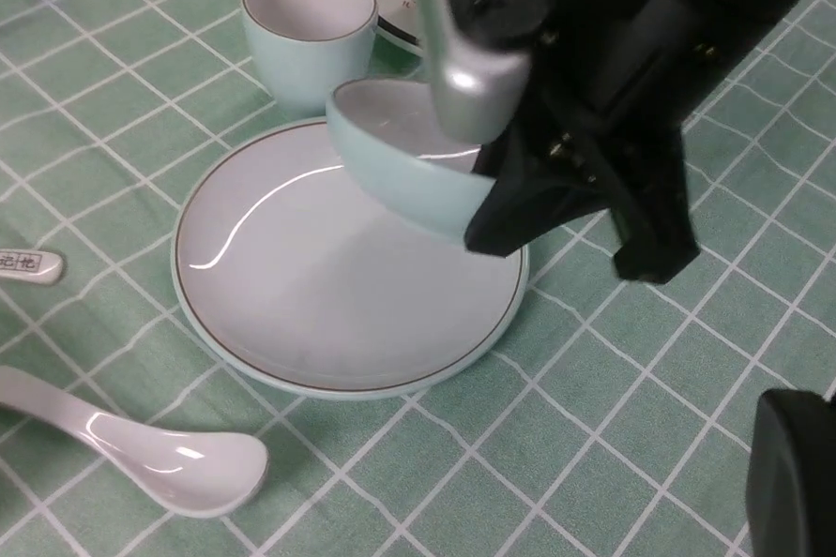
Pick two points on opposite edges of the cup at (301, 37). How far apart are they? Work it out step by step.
True size: about 7.0 cm
Edges: (248, 46), (375, 27)
Apparent size = sqrt((375 - 248)^2 + (46 - 27)^2) = 128 px
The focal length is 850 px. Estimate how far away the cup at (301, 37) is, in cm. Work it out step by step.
Depth = focal length * true size / apparent size = 850 * 7.0 / 128 = 46.5 cm
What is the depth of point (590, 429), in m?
0.414
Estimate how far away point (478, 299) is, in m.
0.435
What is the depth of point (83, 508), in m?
0.357
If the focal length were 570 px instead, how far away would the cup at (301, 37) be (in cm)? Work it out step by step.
Depth = focal length * true size / apparent size = 570 * 7.0 / 128 = 31.2 cm
